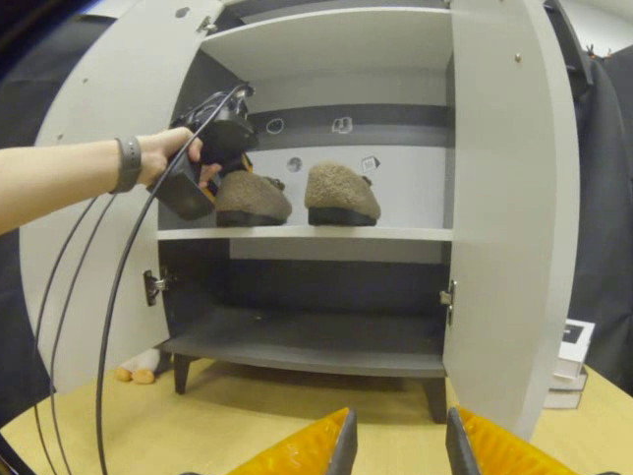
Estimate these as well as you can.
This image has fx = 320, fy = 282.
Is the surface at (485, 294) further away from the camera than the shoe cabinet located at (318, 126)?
No
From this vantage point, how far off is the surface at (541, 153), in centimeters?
Depth: 14.1 cm.
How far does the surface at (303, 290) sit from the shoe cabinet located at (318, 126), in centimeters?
Somewhere around 42.7 cm.
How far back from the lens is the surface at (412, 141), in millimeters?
639 mm.
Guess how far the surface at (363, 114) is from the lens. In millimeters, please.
Somewhere near 666 mm.
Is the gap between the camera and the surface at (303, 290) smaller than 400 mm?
No
